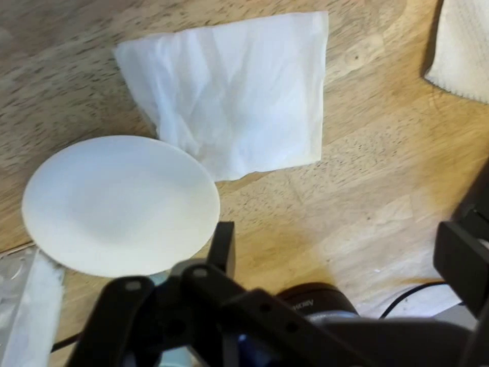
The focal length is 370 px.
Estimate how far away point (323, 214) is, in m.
0.447
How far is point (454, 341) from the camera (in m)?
0.089
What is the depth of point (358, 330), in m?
0.093
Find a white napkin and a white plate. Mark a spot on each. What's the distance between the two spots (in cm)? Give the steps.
White napkin: at (224, 80), depth: about 30.5 cm
White plate: at (119, 203), depth: about 35.2 cm
Offset in the image plane: about 14.6 cm
Depth offset = 35.2 - 30.5 = 4.7 cm
Straight-line distance = sqrt(offset in the image plane^2 + depth offset^2) = sqrt(14.6^2 + 4.7^2) = 15.3 cm
